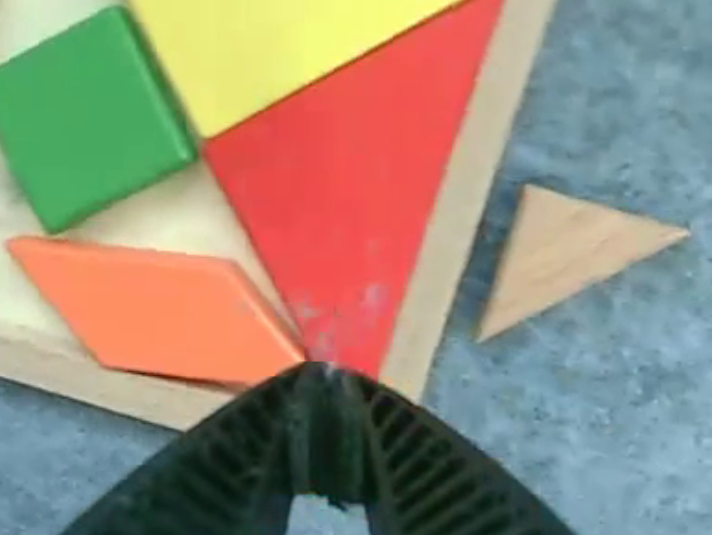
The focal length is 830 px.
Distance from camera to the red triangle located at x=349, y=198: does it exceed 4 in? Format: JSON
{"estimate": true}
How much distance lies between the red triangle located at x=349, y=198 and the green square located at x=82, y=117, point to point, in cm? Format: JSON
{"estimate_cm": 5.6}
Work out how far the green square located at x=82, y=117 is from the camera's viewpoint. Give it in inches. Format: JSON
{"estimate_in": 6.6}
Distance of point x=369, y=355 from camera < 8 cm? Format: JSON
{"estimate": false}
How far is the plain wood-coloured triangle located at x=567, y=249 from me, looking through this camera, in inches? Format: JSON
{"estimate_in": 6.6}
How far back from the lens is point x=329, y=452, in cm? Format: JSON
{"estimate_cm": 11.8}
